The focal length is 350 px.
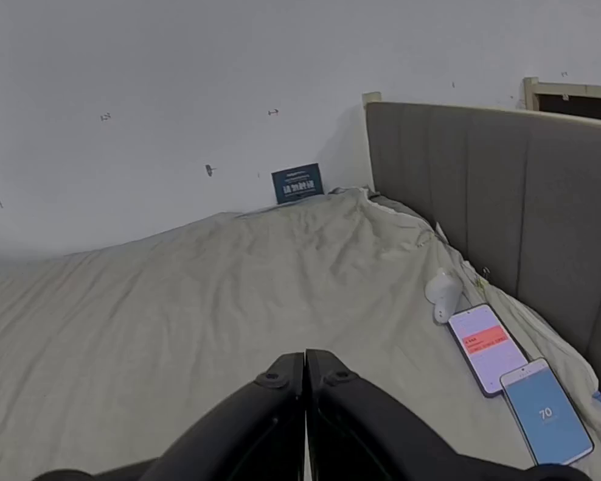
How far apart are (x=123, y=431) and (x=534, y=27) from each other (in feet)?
6.402

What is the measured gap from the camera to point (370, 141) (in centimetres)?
109.6

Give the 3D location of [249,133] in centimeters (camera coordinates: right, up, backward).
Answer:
(-18.4, 37.4, -117.1)

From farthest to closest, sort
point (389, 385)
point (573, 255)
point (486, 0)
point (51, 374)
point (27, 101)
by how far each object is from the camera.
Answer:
point (486, 0)
point (27, 101)
point (51, 374)
point (389, 385)
point (573, 255)

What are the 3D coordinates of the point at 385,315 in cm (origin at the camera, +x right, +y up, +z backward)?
(13.9, -12.6, -55.6)

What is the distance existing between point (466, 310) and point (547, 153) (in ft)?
0.895

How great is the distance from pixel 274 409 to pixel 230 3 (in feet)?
4.140

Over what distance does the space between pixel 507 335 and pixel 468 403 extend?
0.127 meters

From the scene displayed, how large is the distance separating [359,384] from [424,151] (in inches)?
28.20

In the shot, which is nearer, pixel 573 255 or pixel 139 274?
pixel 573 255

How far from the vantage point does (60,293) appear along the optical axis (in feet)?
2.790

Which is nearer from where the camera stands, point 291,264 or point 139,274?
point 291,264

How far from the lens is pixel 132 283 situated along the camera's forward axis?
0.843 metres

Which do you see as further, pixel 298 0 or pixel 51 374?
pixel 298 0

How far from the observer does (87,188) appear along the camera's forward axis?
1147 mm

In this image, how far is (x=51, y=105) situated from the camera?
3.306 feet

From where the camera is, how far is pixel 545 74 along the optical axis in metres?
1.222

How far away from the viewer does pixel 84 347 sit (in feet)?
1.981

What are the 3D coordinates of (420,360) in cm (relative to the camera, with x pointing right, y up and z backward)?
(17.0, -17.5, -46.3)

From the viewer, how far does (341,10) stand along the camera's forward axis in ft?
3.414

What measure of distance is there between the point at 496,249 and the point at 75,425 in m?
0.737

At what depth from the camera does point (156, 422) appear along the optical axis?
435 mm

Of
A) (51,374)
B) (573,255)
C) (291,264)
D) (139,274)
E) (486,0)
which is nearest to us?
(573,255)
